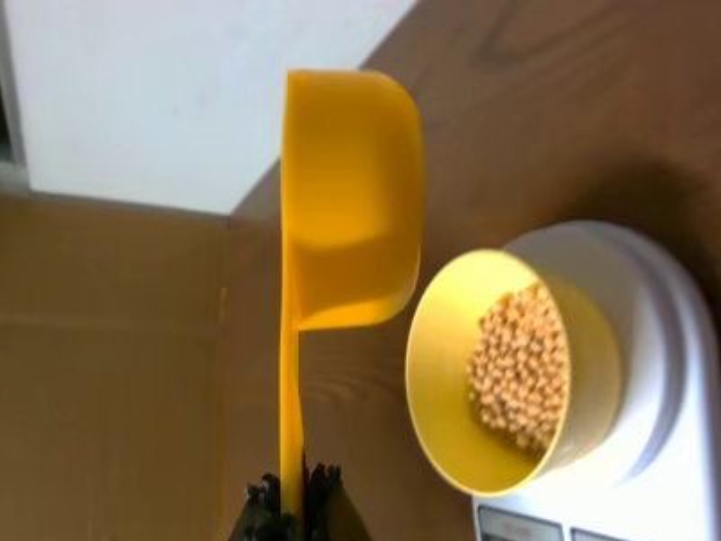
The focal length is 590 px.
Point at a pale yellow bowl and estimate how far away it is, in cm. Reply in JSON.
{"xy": [473, 457], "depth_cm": 31.2}
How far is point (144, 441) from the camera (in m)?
0.999
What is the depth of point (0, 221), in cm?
96.3
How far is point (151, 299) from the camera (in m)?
1.036
